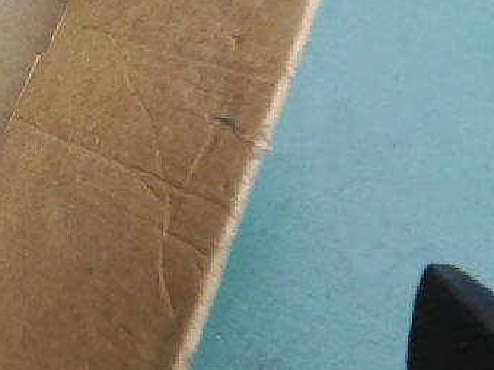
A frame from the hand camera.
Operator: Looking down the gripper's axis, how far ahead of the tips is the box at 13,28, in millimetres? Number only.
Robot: 176
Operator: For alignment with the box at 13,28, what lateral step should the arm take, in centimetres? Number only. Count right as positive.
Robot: -6.8
